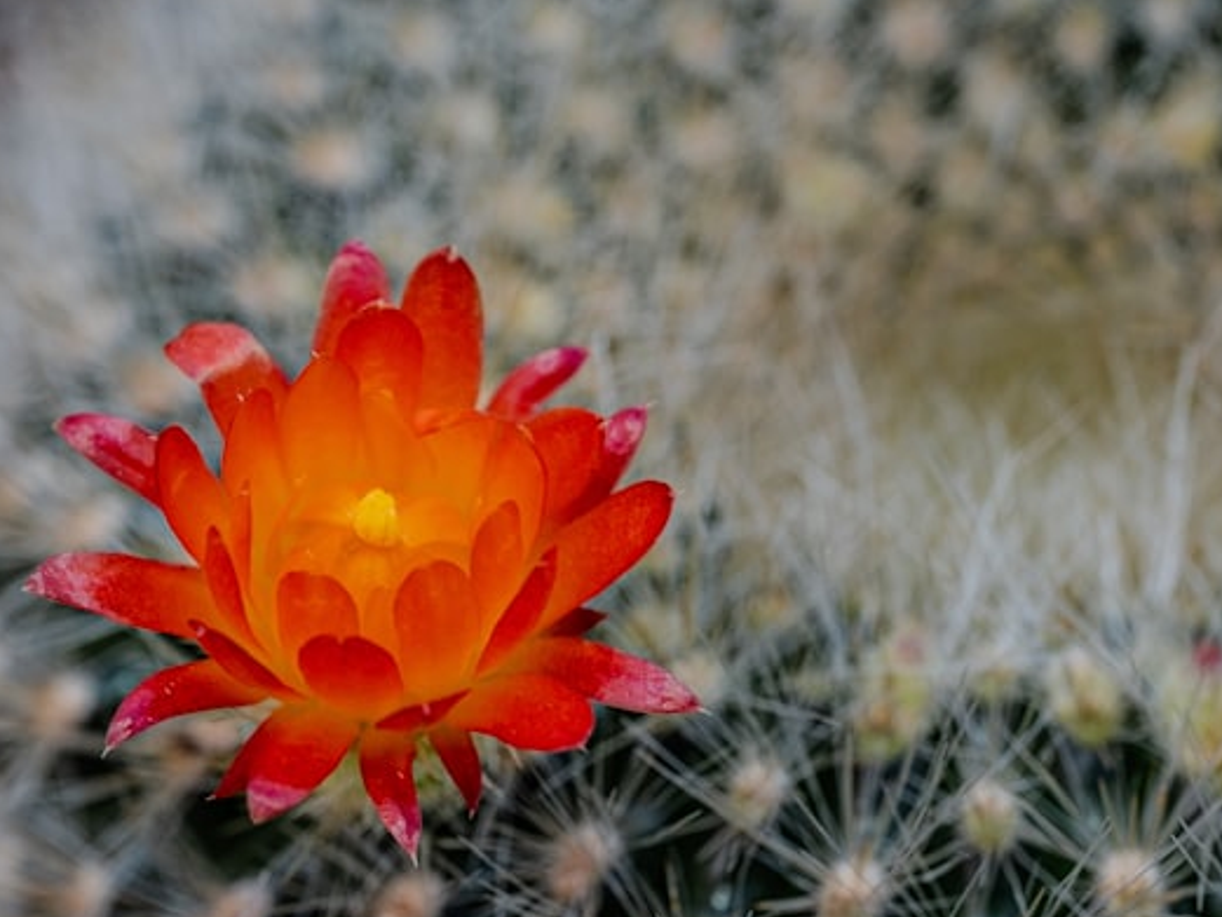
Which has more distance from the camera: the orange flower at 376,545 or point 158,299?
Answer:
Point 158,299.
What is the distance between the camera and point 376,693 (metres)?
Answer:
0.100 metres.
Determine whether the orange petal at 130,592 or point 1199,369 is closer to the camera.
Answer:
The orange petal at 130,592.
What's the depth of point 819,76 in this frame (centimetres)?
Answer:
13.4 centimetres.
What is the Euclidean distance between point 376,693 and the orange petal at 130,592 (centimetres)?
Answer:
0.9 centimetres.
